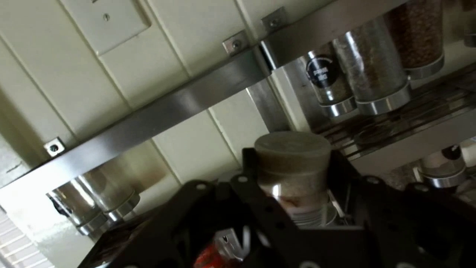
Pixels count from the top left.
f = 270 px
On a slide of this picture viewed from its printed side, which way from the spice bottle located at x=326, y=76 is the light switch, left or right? left
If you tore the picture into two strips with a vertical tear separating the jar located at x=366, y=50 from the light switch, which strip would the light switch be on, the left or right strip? left
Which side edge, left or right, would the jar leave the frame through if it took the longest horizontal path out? left
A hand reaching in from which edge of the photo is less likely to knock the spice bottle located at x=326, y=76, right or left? left
